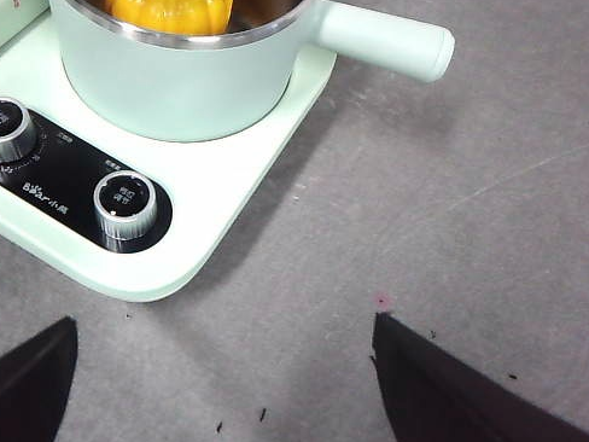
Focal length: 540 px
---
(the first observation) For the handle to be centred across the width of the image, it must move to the left.
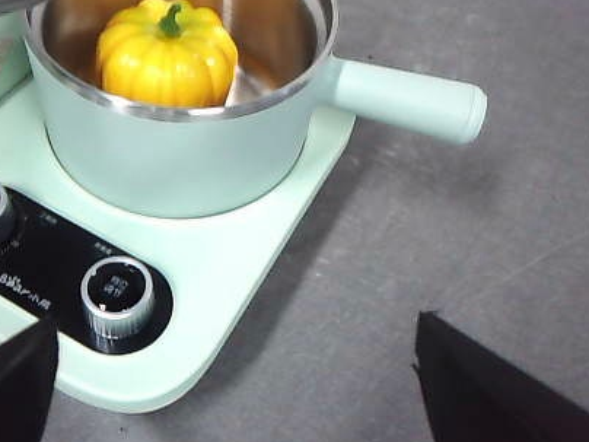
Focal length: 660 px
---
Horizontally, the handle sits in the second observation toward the right.
